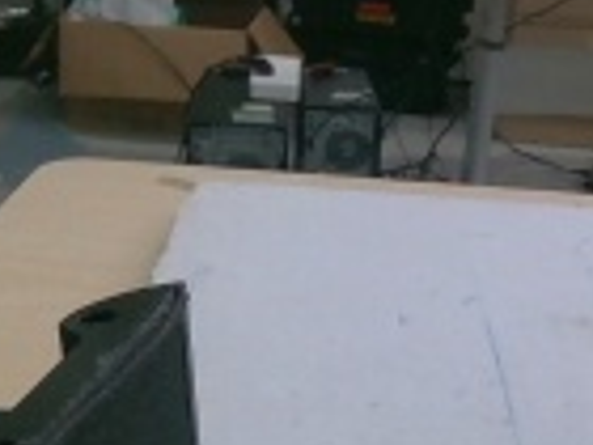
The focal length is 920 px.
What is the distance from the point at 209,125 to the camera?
157.4 centimetres

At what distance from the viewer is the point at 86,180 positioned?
51.9 cm

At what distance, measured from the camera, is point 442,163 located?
7.983 ft

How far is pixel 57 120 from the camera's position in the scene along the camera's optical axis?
263.7 cm

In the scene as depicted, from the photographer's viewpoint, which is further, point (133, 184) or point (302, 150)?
point (302, 150)

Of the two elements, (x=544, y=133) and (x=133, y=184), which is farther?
(x=544, y=133)

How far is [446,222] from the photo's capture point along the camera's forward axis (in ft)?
1.434

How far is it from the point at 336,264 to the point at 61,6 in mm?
2900

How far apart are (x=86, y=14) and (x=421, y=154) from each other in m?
0.944

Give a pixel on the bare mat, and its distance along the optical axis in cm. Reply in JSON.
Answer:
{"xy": [480, 430], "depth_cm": 27.9}

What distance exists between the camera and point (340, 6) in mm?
2862

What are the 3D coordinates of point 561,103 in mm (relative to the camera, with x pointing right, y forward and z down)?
(582, 1986, -260)

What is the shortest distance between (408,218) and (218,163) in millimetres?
1168

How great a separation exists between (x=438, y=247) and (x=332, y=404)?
0.137 m

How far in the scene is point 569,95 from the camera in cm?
197.4

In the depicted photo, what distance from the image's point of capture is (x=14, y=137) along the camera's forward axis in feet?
8.188

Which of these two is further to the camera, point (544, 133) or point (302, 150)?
point (544, 133)

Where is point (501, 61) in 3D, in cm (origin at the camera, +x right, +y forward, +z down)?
(42.5, 188.3, -33.0)
